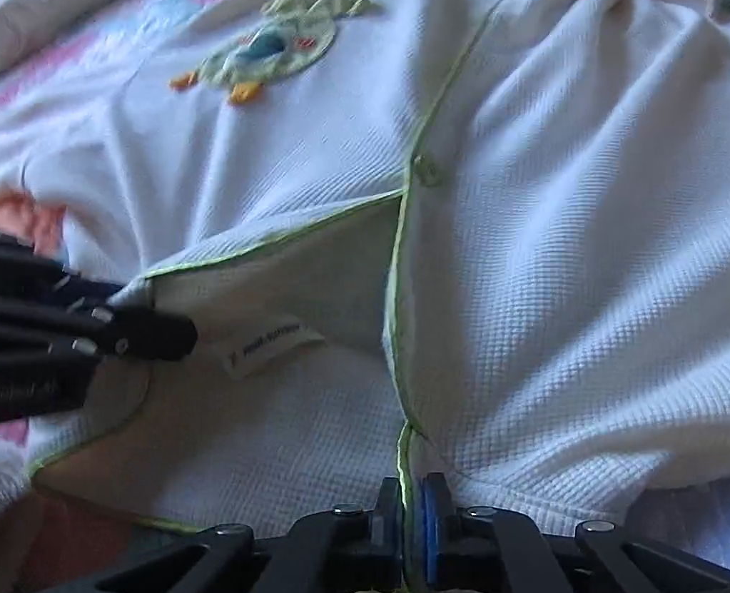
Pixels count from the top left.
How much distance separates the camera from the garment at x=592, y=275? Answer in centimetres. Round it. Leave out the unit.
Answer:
19
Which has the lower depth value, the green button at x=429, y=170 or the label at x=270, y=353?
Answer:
label
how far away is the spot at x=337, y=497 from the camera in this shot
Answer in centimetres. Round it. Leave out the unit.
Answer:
16
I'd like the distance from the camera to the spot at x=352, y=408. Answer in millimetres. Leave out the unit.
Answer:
182
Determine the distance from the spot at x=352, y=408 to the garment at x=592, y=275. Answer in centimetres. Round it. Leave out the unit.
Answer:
10
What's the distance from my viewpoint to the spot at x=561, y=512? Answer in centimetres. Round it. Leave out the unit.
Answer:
14
